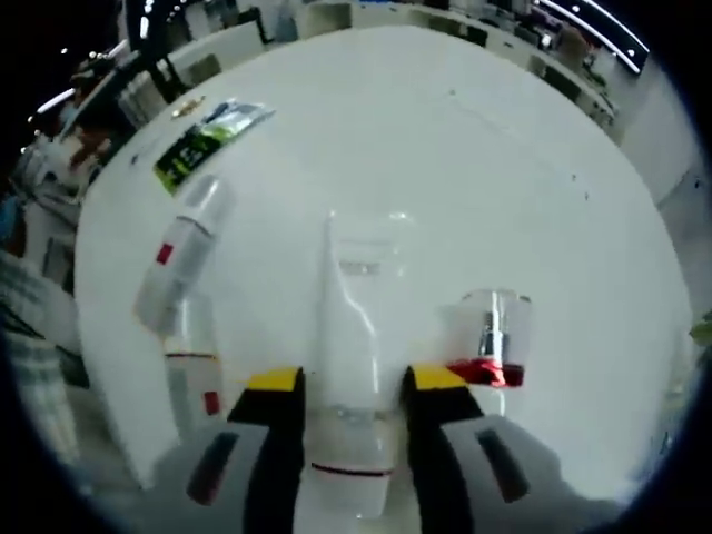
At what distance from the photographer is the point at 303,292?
14.6cm

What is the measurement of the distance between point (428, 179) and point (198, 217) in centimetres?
18.1

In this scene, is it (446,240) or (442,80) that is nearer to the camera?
(446,240)

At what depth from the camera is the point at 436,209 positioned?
6.54 inches

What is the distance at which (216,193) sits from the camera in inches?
6.06

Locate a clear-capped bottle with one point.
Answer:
(490, 334)

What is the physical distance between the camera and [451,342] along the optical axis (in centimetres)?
13.0

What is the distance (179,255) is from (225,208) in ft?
0.20

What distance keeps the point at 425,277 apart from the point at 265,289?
4.16 inches

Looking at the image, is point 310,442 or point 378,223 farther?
point 378,223

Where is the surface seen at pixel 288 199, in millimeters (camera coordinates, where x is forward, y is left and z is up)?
(173, 53, 52)

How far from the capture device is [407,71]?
0.27 meters

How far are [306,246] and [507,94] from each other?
0.44 m

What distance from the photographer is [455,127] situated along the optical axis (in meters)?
0.21

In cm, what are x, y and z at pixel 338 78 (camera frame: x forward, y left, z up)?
(26.0, 2.6, 27.4)

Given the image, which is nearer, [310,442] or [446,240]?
[310,442]

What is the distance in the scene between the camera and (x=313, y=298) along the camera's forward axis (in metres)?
0.14

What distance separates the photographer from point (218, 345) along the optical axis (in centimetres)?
13.1
